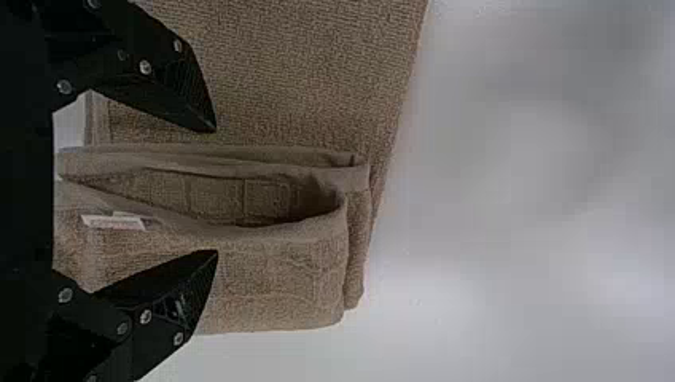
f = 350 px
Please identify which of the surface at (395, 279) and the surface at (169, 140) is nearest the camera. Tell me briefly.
It's the surface at (169, 140).

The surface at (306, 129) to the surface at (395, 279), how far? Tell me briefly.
Just about 142 mm.

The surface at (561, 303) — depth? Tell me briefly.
Somewhere near 340 mm.

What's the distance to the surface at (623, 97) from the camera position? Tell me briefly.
Maybe 272 mm.

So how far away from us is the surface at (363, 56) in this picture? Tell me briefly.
Close to 212 mm.

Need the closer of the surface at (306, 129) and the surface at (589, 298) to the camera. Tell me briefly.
The surface at (306, 129) is in front.

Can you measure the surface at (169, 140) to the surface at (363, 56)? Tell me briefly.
About 131 mm.

